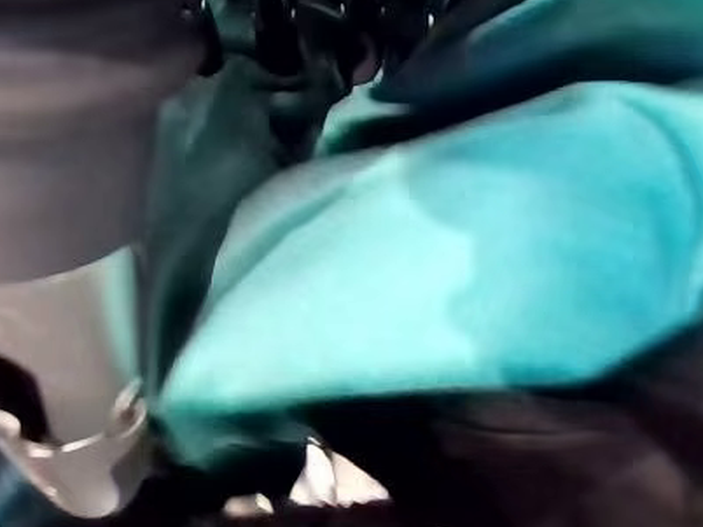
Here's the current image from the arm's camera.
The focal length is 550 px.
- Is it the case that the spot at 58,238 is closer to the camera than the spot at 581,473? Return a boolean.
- True
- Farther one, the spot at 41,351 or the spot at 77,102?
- The spot at 41,351, it's more distant.
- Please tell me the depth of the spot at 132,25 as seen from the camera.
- 6.2 centimetres, roughly.
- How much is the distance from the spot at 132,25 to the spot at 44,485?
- About 7.6 centimetres.
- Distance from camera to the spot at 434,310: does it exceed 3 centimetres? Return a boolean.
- True
